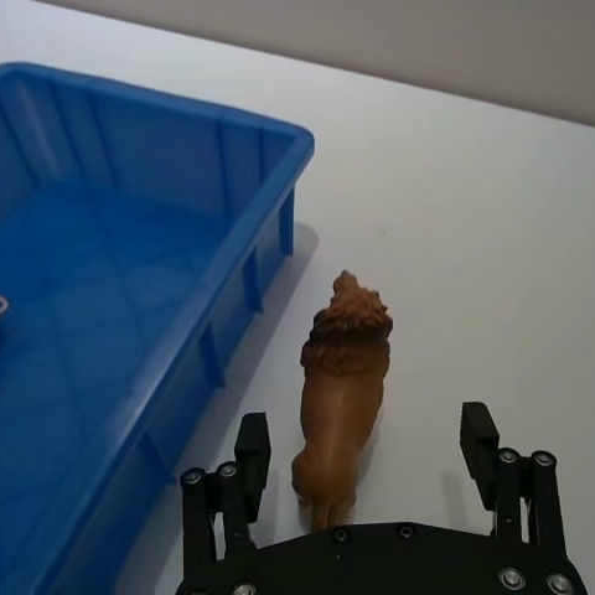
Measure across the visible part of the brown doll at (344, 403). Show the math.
Real span ≈ 3.0 cm
Edge pixels: (302, 396), (379, 409)
Span in pixels = √((379 − 302)² + (409 − 396)²) = 78 px
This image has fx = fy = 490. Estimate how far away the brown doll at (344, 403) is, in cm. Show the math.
Depth = focal length × real span ÷ span in pixels = 490 × 3.0 ÷ 78 = 18.8 cm
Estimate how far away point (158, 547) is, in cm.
18.2
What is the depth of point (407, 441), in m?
0.223
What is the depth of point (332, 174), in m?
0.354
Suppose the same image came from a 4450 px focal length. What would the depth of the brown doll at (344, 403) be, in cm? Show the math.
Depth = focal length × real span ÷ span in pixels = 4450 × 3.0 ÷ 78 = 171.2 cm
